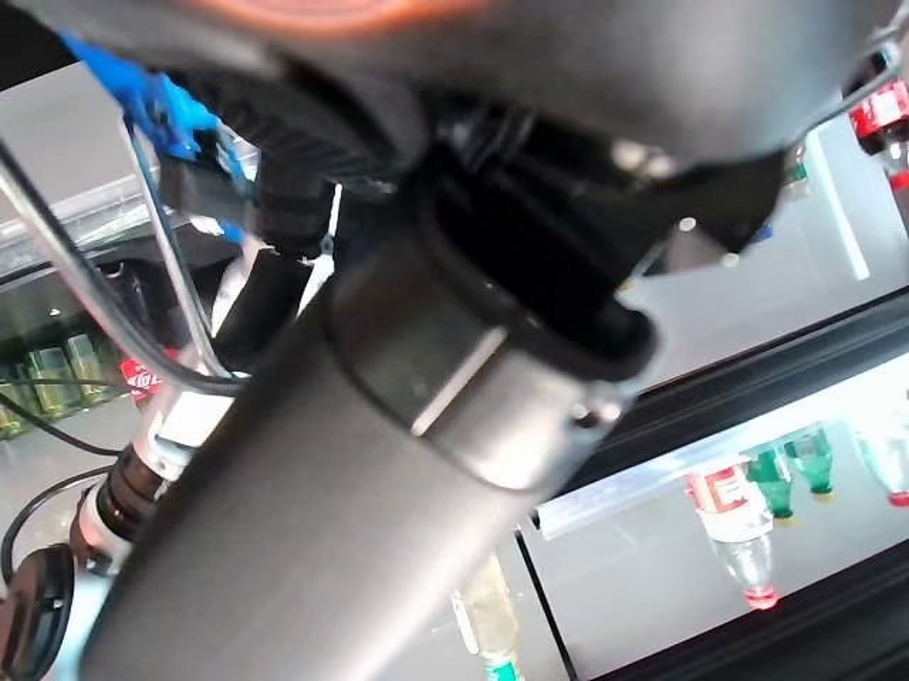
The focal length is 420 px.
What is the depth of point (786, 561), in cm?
61.7
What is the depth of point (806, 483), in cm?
59.4
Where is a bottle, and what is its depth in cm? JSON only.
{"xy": [485, 609], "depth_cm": 44.3}
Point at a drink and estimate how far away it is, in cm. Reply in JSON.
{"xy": [810, 453], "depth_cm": 57.9}
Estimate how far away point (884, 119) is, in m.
0.446
